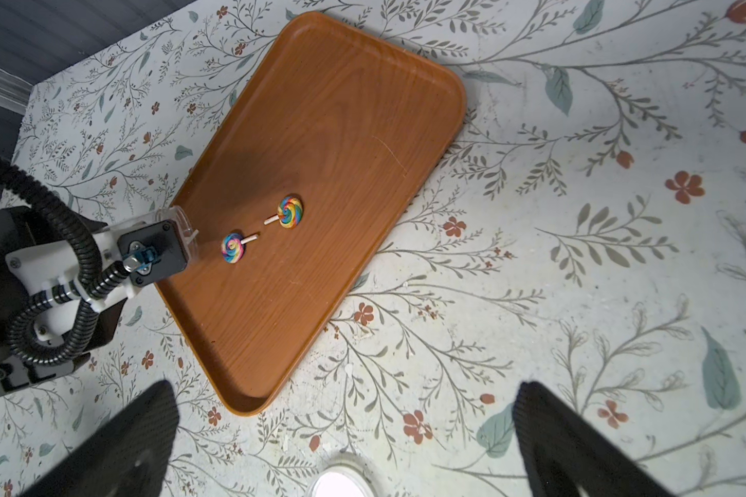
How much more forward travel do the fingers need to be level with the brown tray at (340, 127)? 24.2 cm.
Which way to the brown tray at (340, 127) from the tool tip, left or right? Should be left.
